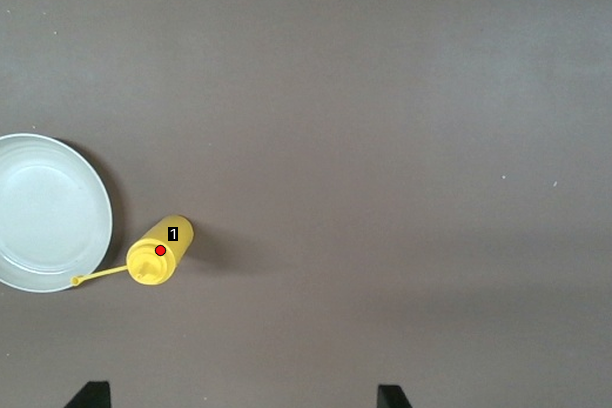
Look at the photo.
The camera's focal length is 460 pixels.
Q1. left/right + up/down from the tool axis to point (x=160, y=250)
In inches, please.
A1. 3.9 in to the left / 0.3 in up

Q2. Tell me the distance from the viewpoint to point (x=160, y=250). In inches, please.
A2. about 17.1 in

